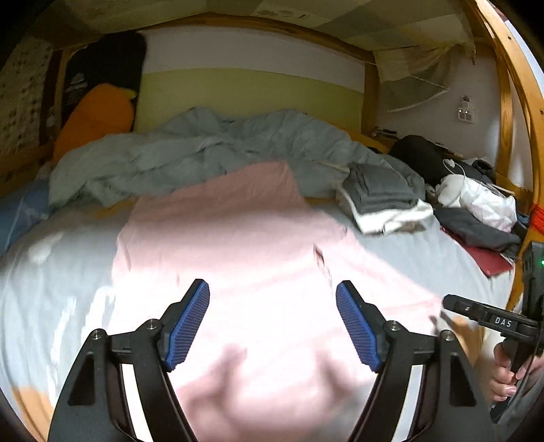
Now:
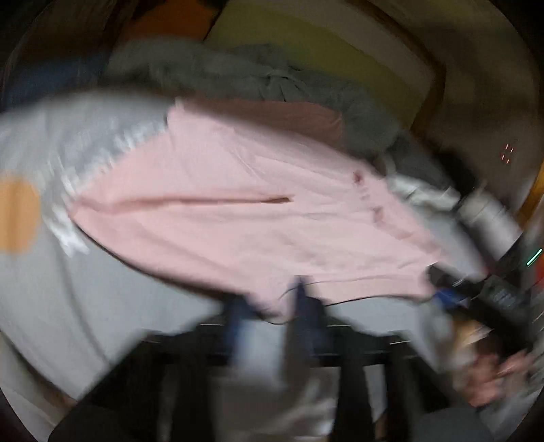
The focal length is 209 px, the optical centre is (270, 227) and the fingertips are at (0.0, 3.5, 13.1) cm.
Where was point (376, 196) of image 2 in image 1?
[341, 269]
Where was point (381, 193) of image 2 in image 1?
[348, 258]
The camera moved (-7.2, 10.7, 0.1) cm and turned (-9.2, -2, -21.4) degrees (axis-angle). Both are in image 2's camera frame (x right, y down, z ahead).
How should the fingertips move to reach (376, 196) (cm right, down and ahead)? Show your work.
In image 1: (341, 269)
Lens distortion: too large to triangulate
Depth: about 28.7 cm
Right of the camera: about 16.1 cm
Down from the camera: about -4.6 cm
Offset = (right, down, depth) - fingertips = (16.1, -4.6, 28.7) - (0.0, 3.5, 13.1) = (16.1, -8.1, 15.6) cm
Is that point where the fingertips would close? no
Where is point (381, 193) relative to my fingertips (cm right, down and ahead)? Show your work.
In image 1: (348, 258)
Lens distortion: too large to triangulate
Depth: about 30.6 cm
Right of the camera: about 18.3 cm
Down from the camera: about -5.4 cm
Offset = (right, down, depth) - fingertips = (18.3, -5.4, 30.6) - (0.0, 3.5, 13.1) = (18.3, -8.9, 17.5) cm
Is that point where the fingertips would close? no
